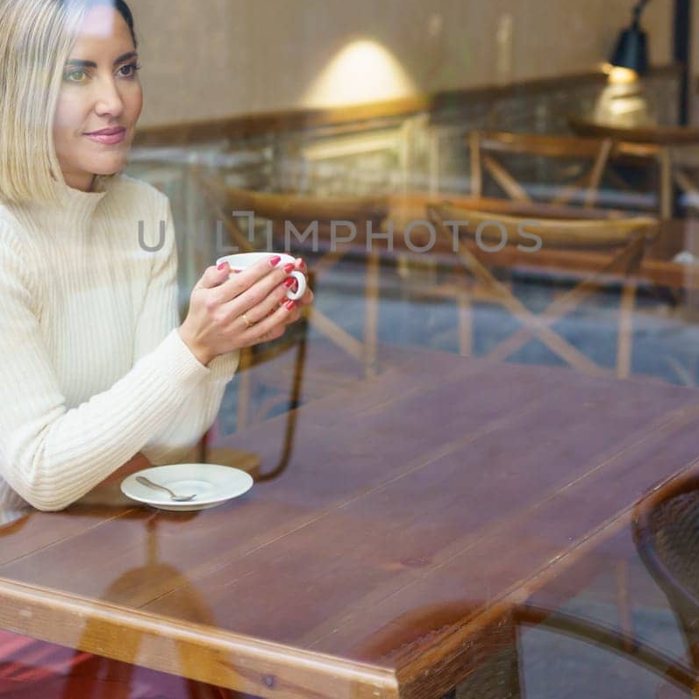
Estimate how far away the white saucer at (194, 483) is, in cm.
163.2
